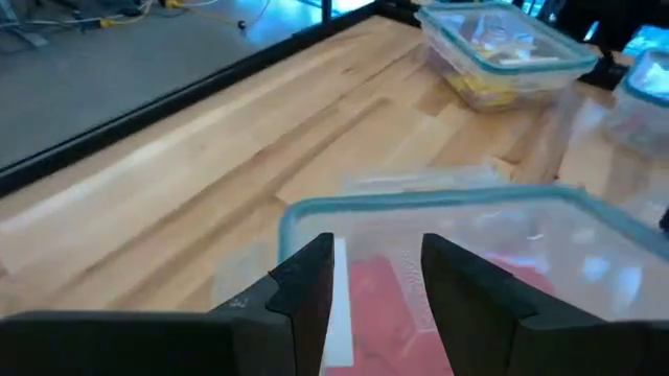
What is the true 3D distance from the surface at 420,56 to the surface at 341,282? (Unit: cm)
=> 48.8
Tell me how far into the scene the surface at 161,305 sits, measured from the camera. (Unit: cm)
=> 27.6
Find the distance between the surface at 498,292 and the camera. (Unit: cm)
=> 6.6
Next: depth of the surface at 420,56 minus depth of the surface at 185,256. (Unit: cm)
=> 31.0
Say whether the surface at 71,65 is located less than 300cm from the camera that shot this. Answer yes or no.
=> yes
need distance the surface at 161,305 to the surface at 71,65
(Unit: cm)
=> 256.3
